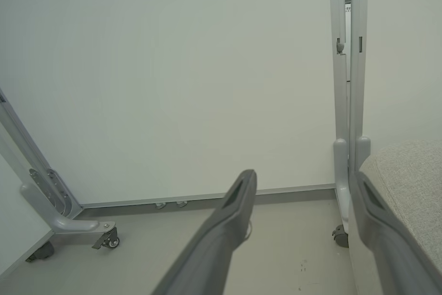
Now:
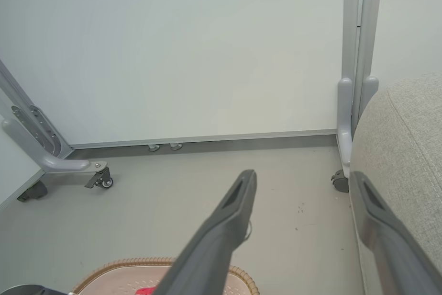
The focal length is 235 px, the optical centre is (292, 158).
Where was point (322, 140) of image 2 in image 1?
[321, 194]
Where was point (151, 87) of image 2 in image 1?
[162, 151]
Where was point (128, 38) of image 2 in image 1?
[145, 110]
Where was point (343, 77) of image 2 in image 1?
[337, 138]
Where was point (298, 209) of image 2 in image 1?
[301, 267]
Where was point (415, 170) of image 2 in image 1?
hidden
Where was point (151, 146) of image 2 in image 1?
[158, 204]
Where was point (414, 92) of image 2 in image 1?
[398, 163]
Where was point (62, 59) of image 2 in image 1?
[83, 128]
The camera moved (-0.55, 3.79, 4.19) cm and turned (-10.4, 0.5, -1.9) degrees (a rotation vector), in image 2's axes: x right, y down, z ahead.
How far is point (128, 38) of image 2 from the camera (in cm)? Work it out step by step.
Same point in image 1: (145, 110)
Lens distortion: too large to triangulate
Estimated depth ≈ 57.1 cm
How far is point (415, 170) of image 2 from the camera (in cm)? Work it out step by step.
Same point in image 1: hidden, so can't triangulate
Estimated depth ≈ 23.1 cm
